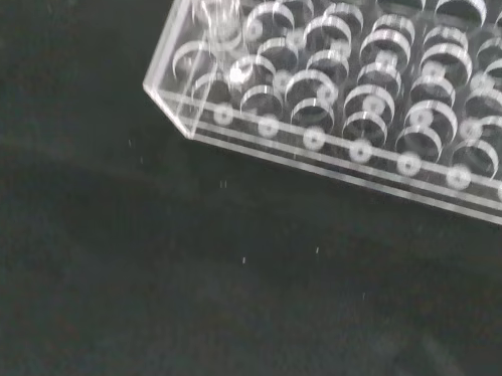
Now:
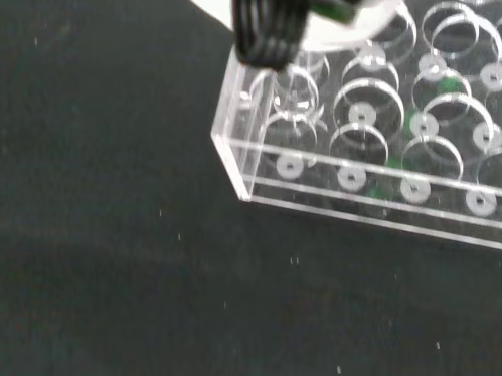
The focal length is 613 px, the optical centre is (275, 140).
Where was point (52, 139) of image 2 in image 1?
[56, 83]
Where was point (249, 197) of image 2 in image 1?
[191, 136]
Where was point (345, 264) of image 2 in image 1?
[258, 190]
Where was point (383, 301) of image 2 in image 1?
[282, 218]
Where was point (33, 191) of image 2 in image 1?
[39, 120]
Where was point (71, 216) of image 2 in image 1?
[65, 140]
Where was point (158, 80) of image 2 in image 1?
[137, 44]
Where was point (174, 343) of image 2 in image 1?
[130, 234]
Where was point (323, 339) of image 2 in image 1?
[235, 240]
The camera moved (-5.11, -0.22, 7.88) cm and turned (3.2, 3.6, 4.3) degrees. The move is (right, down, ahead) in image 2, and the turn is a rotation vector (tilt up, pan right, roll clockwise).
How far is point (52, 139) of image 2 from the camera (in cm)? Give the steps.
Match in image 1: (56, 83)
Lens distortion: small
Corrected for the turn = (56, 83) rotated by (-3.2, -3.6, -4.3) degrees = (10, 135)
Parallax in x = 10 − 52 = -42 px
Pixels from centre = 10 − 275 = -265 px
Depth = (focal length × move right − pixels from centre × move ahead) / parallax = (613 × (-5.11) − (-265) × 7.88) / (-42) = (-3132.43 − (-2088.2)) / (-42) = -1044.23 / (-42) = 24.9 cm
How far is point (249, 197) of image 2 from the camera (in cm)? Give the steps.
Match in image 1: (191, 136)
Lens distortion: small
Corrected for the turn = (191, 136) rotated by (-3.2, -3.6, -4.3) degrees = (152, 178)
Parallax in x = 152 − 249 = -97 px
Pixels from centre = 152 − 275 = -123 px
Depth = (focal length × move right − pixels from centre × move ahead) / parallax = (613 × (-5.11) − (-123) × 7.88) / (-97) = (-3132.43 − (-969.24)) / (-97) = -2163.19 / (-97) = 22.3 cm
